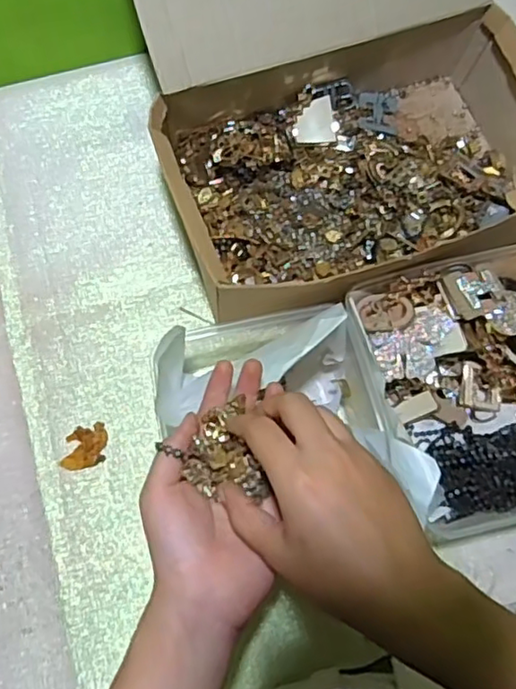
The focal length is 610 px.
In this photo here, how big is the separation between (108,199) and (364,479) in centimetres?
39.0

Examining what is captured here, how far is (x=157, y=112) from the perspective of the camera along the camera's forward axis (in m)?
0.48

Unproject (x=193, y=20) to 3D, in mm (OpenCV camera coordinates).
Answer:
(-54, -270, 471)

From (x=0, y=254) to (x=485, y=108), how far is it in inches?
19.41

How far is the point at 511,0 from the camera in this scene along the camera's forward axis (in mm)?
655

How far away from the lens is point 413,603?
0.984 feet

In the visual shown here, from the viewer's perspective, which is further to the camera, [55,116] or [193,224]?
[55,116]

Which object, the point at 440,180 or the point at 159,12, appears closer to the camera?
the point at 159,12

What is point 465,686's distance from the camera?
0.29 meters

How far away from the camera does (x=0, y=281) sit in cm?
54.5

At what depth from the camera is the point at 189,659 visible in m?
0.33

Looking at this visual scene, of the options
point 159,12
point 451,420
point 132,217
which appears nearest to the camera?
point 159,12

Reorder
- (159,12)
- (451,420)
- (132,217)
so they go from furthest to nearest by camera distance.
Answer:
(132,217), (451,420), (159,12)

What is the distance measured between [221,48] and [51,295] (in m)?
0.27

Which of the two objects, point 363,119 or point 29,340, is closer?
point 29,340

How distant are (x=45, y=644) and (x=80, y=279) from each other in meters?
0.29

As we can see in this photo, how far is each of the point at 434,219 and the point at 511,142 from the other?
115 mm

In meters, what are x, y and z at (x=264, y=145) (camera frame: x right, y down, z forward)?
(0.006, -0.191, 0.559)

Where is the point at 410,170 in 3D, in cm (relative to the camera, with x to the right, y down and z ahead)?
(14.5, -16.5, 56.2)

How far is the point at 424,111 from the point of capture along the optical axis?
1.999 ft

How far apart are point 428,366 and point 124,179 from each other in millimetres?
336

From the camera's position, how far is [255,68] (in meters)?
0.49

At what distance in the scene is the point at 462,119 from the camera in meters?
0.60
